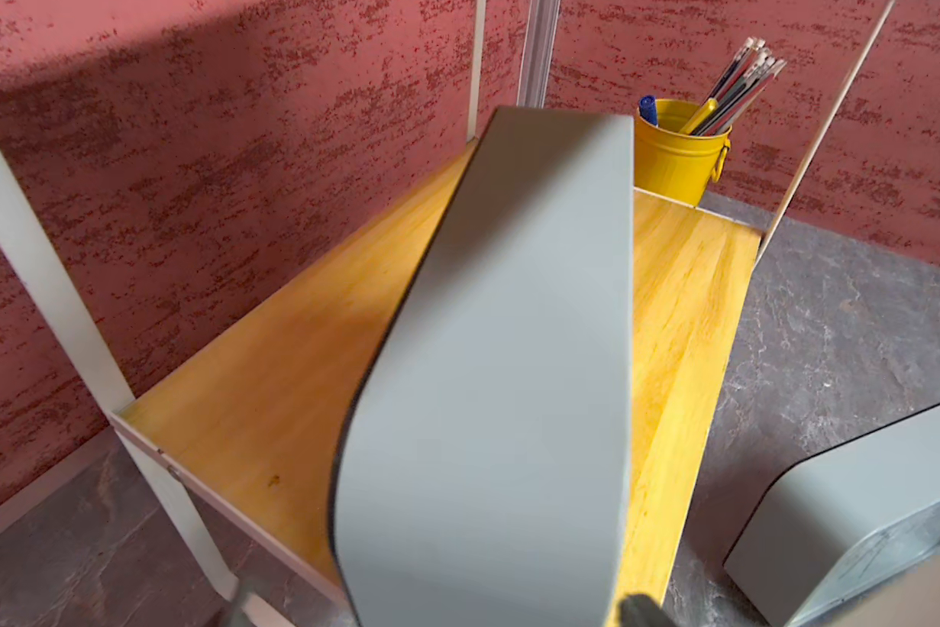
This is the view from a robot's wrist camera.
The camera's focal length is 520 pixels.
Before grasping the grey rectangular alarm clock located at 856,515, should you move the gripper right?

yep

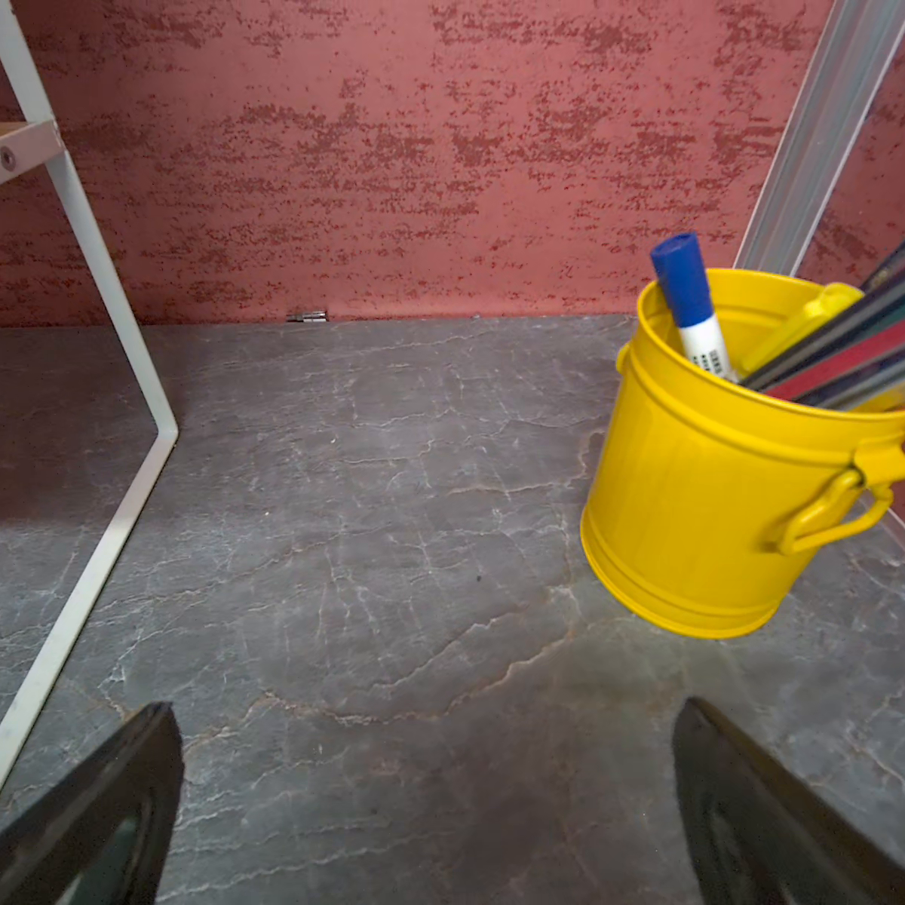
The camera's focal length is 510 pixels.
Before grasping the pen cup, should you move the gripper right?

yep

